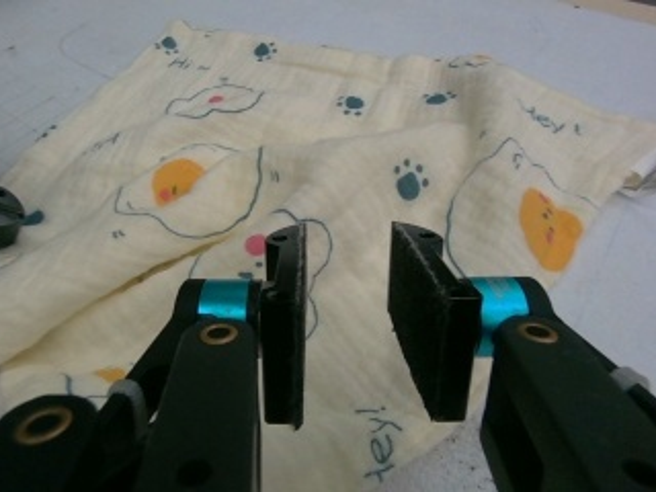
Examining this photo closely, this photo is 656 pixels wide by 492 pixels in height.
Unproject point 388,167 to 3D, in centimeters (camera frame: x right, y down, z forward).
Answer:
(2.5, -3.3, 18.8)

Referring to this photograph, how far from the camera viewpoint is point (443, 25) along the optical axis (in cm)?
29.2

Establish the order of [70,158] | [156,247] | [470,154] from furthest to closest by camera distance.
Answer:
[70,158] → [470,154] → [156,247]

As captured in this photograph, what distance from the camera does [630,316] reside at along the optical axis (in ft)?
0.536

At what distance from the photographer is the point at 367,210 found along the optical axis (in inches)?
7.15

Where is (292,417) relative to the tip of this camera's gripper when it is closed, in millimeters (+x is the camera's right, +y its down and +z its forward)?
(-9, 24, -34)

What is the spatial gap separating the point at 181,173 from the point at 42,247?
0.202 ft

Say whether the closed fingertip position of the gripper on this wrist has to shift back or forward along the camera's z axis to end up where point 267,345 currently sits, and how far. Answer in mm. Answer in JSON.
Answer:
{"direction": "back", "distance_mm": 37}

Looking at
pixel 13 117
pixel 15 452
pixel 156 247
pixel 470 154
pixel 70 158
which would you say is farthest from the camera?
pixel 13 117

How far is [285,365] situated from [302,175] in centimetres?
12.1

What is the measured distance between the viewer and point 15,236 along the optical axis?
0.178 meters

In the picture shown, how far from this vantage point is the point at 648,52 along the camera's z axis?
268 mm

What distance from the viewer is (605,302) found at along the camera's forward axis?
0.167 meters

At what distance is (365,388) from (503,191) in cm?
9.7

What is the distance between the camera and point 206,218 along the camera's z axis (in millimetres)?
179

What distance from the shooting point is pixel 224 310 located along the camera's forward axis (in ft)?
0.249

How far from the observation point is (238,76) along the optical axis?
0.262 meters

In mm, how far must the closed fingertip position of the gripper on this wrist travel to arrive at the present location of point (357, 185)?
77

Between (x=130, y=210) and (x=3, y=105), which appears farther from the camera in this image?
(x=3, y=105)

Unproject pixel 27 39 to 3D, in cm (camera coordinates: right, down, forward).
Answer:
(-21.0, -14.4, 29.7)

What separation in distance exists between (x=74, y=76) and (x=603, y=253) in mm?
299

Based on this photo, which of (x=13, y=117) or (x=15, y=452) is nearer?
(x=15, y=452)

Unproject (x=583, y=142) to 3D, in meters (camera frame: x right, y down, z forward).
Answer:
(0.119, -0.048, 0.213)

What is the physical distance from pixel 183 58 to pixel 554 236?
0.235 m

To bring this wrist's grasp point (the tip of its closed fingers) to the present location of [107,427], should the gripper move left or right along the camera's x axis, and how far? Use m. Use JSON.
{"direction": "left", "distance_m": 0.030}

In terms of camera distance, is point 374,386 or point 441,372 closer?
point 441,372

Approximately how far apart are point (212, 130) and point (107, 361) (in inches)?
4.84
